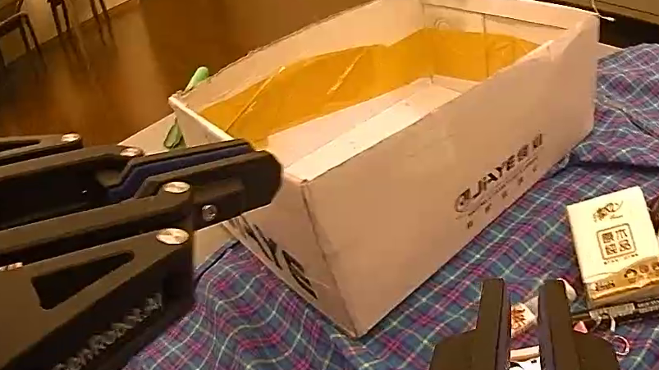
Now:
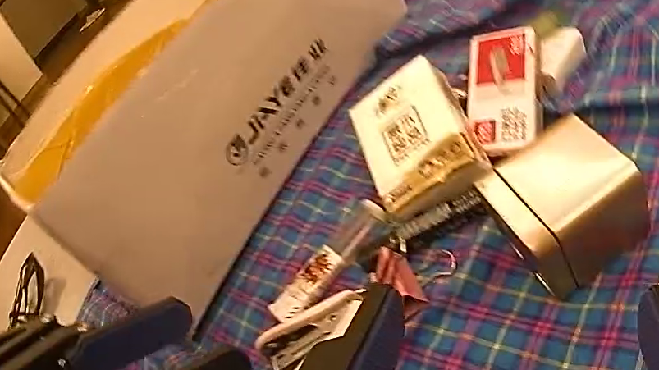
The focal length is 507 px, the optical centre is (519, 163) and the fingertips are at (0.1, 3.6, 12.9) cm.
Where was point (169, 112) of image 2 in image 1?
[429, 156]
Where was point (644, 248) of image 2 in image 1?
out of view
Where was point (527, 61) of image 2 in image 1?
out of view
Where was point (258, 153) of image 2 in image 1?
[473, 208]
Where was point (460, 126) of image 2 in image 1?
out of view
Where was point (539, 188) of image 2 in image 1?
out of view
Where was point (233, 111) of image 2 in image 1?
[472, 170]
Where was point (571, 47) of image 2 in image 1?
out of view
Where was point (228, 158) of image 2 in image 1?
[455, 205]
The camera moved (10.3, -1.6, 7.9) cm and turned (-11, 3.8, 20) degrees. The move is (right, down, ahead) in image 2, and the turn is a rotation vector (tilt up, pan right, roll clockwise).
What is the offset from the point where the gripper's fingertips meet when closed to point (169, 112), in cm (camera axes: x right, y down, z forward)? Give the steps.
Same point in image 1: (429, 156)
Lens distortion: too large to triangulate
Depth ≈ 21.8 cm
Right of the camera ≈ -18.4 cm
Down from the camera ≈ -2.7 cm
Offset = (right, down, depth) - fingertips = (-18.4, -2.7, 21.8) - (0.1, 3.6, 12.9) = (-18.5, -6.3, 8.9) cm
Between the fingers? no
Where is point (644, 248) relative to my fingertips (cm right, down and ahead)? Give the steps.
Same point in image 1: out of view, so can't triangulate
Depth ≈ 21.0 cm
Right of the camera ≈ 5.4 cm
Down from the camera ≈ 3.6 cm
Offset = (right, down, depth) - fingertips = (5.4, 3.6, 21.0) - (0.1, 3.6, 12.9) = (5.3, 0.0, 8.1) cm
Between the fingers? no
